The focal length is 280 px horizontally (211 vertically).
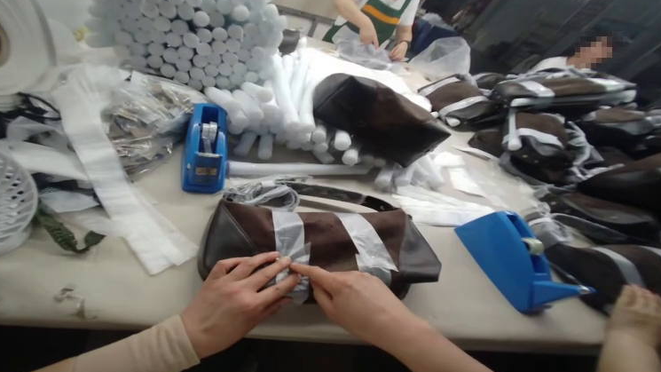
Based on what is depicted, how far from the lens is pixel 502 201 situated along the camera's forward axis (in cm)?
82.7

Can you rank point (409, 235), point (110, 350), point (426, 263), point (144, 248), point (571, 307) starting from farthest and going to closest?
point (571, 307) → point (409, 235) → point (426, 263) → point (144, 248) → point (110, 350)

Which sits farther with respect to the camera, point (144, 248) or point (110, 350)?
point (144, 248)

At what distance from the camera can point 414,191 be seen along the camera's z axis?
692 millimetres

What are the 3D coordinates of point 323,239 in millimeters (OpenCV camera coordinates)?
(-12, 99, 396)

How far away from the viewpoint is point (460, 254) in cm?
59.2

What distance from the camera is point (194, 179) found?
43.1cm

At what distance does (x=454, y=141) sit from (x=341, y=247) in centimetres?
80.3

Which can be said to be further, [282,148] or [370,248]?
[282,148]

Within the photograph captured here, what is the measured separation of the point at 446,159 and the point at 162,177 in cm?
76.7

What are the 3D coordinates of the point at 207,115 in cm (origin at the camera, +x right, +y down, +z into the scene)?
(-22.7, -17.3, 50.1)

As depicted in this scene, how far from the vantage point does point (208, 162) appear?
1.368 ft

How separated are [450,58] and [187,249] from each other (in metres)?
1.907

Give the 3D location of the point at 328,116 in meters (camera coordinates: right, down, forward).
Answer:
(-0.008, -0.188, 0.595)

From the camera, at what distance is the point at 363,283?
298 millimetres

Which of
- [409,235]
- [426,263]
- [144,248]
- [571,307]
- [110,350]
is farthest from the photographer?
[571,307]

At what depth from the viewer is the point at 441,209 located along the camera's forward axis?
67.0 cm

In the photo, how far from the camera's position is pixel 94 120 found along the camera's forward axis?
37.9cm

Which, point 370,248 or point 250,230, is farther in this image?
point 370,248

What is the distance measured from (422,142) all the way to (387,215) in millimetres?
254

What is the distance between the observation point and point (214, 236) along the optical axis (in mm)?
345

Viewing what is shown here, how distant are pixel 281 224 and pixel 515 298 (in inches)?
17.49

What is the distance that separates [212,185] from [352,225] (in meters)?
0.242
